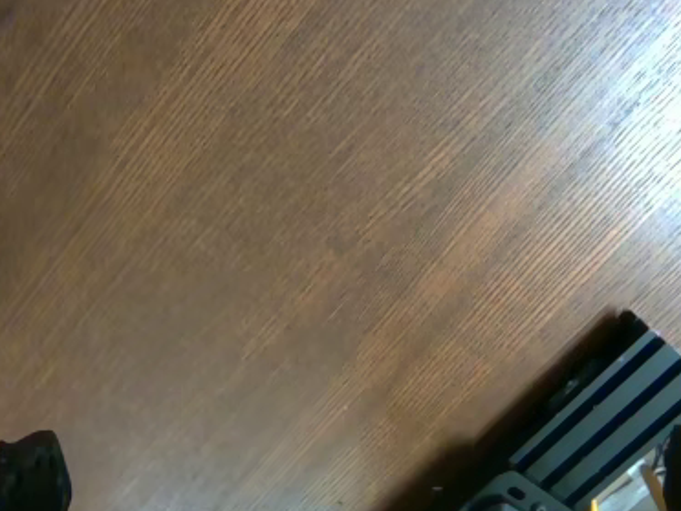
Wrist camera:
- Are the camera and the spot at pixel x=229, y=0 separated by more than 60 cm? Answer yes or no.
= no
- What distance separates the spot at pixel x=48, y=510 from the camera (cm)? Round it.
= 9
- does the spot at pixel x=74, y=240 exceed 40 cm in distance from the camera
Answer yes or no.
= no
